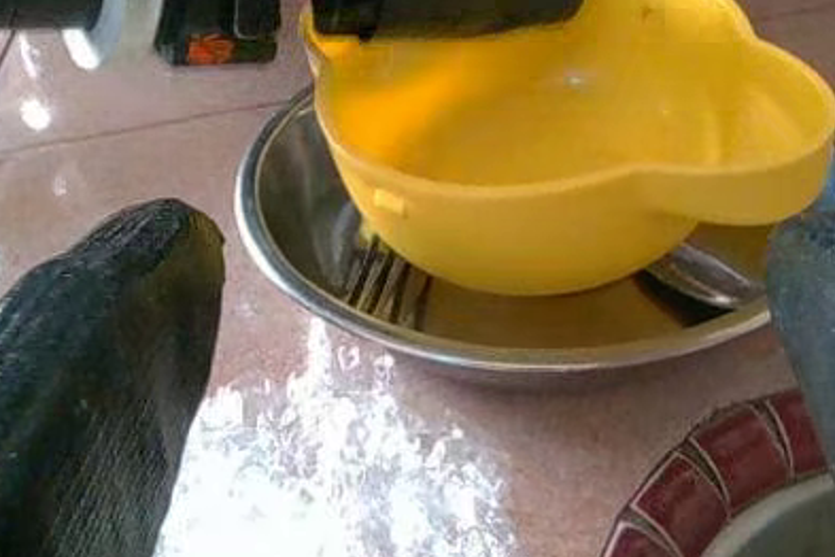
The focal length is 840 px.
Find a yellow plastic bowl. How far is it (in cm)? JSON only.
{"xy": [530, 160], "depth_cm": 24.0}
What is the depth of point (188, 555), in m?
0.15
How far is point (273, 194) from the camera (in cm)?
23.0
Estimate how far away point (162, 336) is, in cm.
7.9
